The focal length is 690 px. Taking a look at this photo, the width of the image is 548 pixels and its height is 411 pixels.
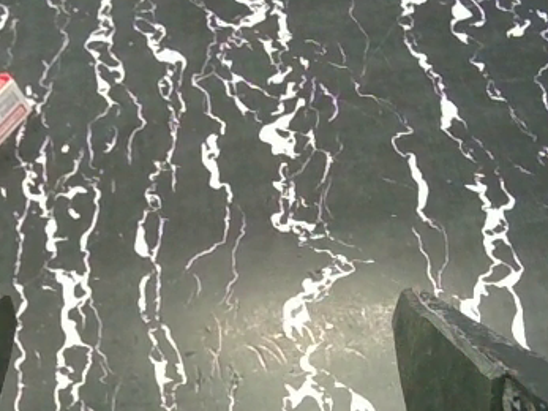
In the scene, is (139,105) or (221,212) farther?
(139,105)

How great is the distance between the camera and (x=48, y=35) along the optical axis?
634 millimetres

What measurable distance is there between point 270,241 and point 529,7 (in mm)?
292

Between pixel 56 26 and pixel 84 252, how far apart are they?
264 millimetres

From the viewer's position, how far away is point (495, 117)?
50.5cm

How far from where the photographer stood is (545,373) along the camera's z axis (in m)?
0.095

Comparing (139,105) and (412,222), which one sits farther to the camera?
(139,105)

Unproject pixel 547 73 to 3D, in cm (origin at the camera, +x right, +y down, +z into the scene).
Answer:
(20.2, -9.8, 52.2)

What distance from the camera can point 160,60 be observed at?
0.592m

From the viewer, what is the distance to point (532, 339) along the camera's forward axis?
0.408m

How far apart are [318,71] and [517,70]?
150 mm

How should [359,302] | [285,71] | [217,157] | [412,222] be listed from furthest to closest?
[285,71] > [217,157] > [412,222] > [359,302]

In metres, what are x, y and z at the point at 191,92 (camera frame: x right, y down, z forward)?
(-0.068, -0.093, 0.564)

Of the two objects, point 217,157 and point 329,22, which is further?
point 329,22

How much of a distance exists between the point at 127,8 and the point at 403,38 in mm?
258

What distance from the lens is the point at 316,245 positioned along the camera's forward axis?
463mm

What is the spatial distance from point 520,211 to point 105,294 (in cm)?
28.3

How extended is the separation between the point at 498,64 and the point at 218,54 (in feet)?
0.737

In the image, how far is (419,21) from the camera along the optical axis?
573 millimetres

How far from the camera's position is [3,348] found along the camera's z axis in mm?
139

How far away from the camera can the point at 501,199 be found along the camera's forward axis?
0.464 m

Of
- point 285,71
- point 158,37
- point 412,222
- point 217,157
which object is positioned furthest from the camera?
point 158,37

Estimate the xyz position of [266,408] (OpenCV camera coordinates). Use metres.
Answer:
(-0.005, 0.120, 0.404)
